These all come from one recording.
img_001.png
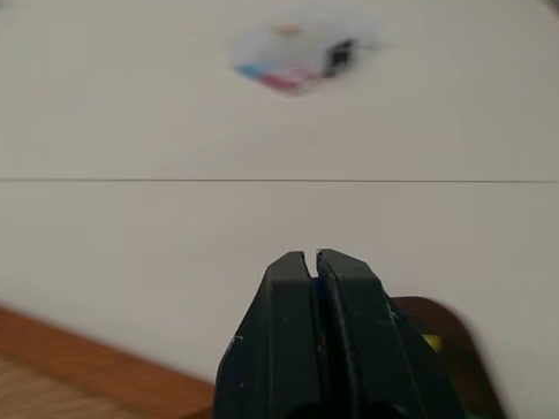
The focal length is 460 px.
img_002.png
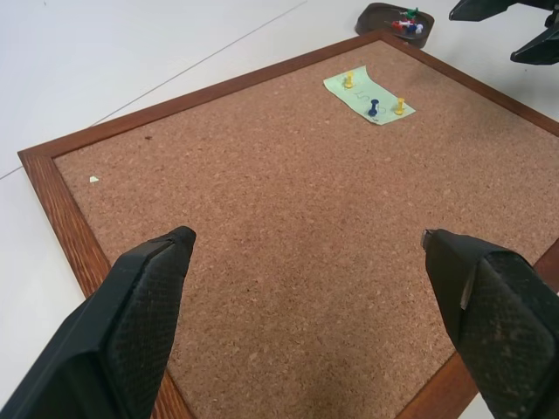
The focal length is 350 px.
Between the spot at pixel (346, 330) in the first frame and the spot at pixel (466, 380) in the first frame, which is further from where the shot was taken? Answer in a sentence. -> Looking at the spot at pixel (466, 380) in the first frame and the spot at pixel (346, 330) in the first frame, the one further back is the spot at pixel (466, 380) in the first frame.
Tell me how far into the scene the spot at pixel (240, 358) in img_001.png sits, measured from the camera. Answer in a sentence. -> The camera sees the spot at pixel (240, 358) in img_001.png at a depth of 7 cm.
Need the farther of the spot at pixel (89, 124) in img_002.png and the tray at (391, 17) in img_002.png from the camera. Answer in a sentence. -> Between the spot at pixel (89, 124) in img_002.png and the tray at (391, 17) in img_002.png, the one lying at greater depth is the tray at (391, 17) in img_002.png.
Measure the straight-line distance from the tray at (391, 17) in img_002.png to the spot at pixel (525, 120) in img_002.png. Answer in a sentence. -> A string stretched from the tray at (391, 17) in img_002.png to the spot at pixel (525, 120) in img_002.png would measure 21 cm.
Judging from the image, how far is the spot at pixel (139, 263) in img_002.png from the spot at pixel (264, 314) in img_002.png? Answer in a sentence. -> The estimated distance from the spot at pixel (264, 314) in img_002.png to the spot at pixel (139, 263) in img_002.png is 12 cm.
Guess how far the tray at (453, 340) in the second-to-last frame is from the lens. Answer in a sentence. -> From where the picture was taken, the tray at (453, 340) in the second-to-last frame is about 17 cm away.
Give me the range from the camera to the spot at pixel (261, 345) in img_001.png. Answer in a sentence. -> The photo places the spot at pixel (261, 345) in img_001.png at a depth of 7 cm.
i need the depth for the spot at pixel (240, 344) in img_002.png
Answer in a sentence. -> The estimated depth of the spot at pixel (240, 344) in img_002.png from the camera is 17 cm.
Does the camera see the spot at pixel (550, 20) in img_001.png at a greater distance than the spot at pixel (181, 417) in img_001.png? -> Yes.
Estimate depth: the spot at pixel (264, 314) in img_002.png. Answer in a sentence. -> Along the camera's viewing axis, the spot at pixel (264, 314) in img_002.png is 18 cm out.
